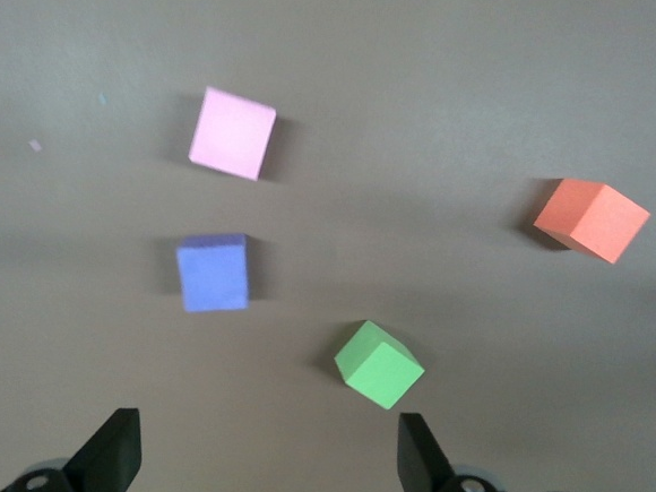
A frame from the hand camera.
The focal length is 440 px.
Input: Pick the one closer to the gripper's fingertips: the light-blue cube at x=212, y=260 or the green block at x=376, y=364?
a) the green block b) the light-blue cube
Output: b
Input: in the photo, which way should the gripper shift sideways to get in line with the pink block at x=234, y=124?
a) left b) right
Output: a
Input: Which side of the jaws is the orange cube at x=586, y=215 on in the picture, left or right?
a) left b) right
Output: b
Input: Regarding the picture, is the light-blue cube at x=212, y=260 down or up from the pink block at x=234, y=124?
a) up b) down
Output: b
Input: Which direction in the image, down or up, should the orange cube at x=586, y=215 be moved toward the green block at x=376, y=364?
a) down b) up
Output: a
